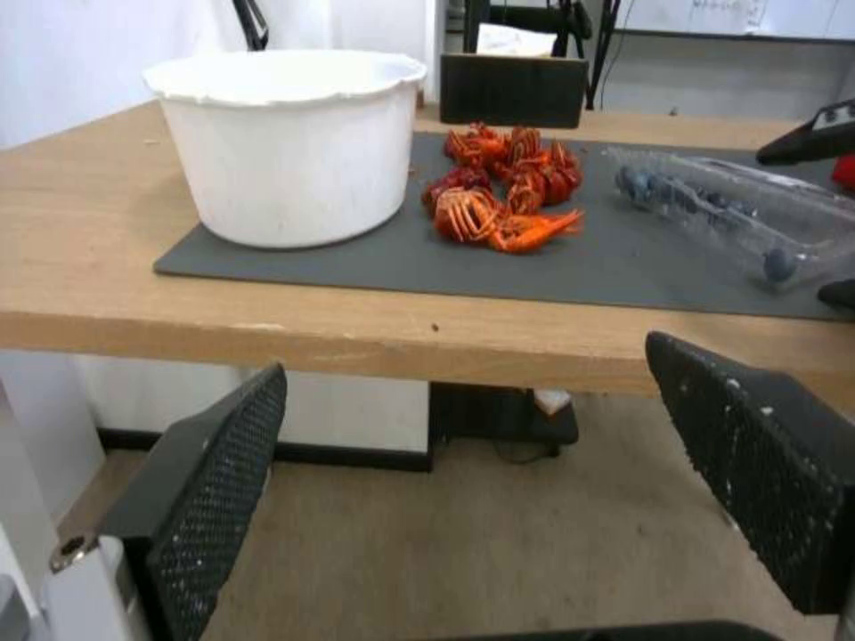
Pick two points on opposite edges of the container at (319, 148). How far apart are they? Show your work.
True size: about 18.3 cm
Edge pixels: (178, 151), (409, 147)
Apparent size = sqrt((409 - 178)^2 + (151 - 147)^2) = 231 px
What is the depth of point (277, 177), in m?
0.32
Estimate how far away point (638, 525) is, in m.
1.12
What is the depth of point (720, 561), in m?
1.06
